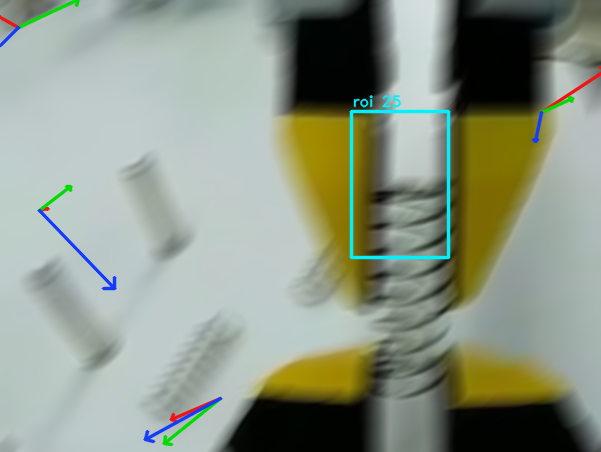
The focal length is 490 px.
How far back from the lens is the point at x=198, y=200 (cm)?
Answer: I'd estimate 31.5 cm.
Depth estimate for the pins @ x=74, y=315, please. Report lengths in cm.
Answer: Estimated at 20.7 cm.
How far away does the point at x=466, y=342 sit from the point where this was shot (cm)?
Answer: I'd estimate 19.5 cm.
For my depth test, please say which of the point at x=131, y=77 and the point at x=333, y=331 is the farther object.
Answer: That's the point at x=131, y=77.
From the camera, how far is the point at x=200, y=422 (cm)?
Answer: Estimated at 19.3 cm.
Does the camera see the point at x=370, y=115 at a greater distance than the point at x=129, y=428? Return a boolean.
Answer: false
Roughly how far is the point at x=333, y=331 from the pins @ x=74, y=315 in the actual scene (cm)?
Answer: That's roughly 12.0 cm.
